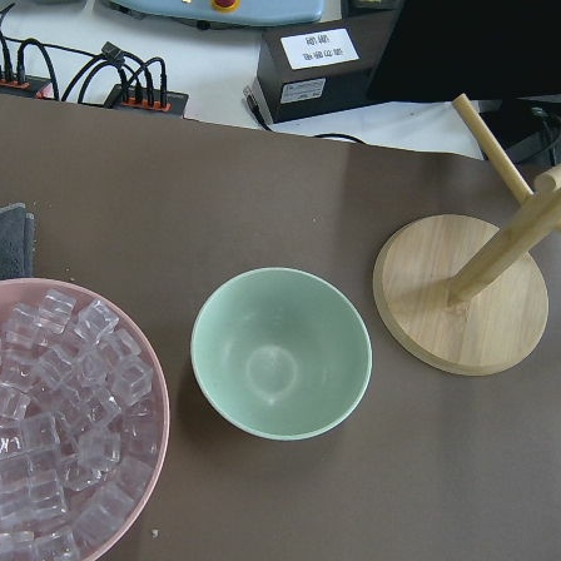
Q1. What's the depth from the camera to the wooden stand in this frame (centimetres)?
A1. Looks like 49.6 centimeters.

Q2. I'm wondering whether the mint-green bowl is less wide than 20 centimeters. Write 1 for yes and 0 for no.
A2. 1

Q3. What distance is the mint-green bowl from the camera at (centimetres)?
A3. 47.8 centimeters or so.

